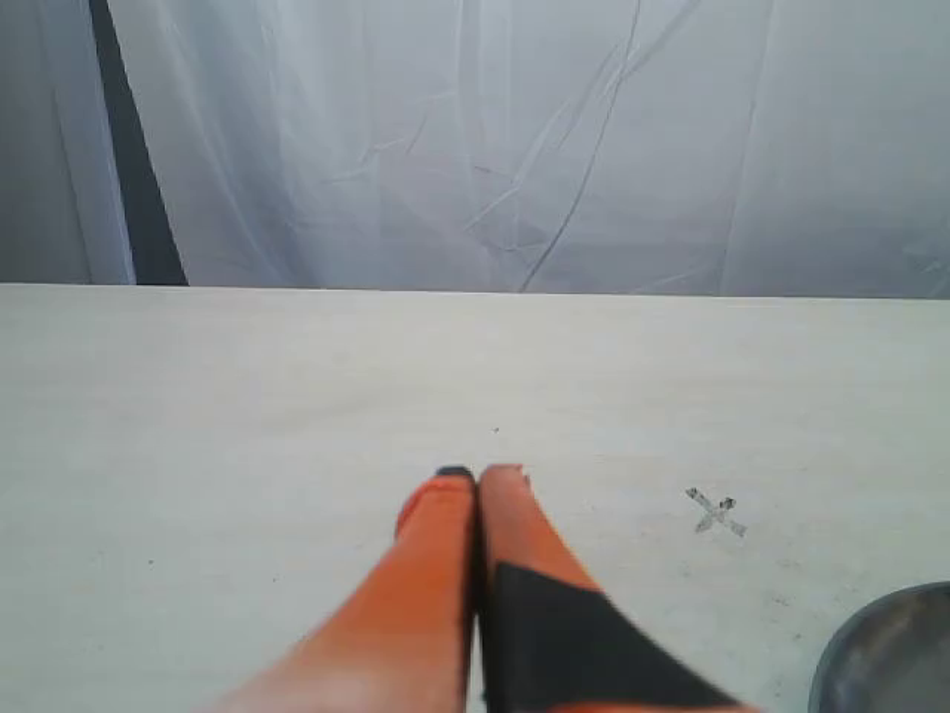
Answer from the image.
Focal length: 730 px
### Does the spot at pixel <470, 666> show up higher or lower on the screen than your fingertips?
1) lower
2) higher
1

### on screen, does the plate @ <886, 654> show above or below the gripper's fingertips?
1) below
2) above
1

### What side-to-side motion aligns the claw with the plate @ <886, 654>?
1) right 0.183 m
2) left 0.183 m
1

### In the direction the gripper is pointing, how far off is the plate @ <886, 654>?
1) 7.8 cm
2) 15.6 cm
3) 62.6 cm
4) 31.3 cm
2

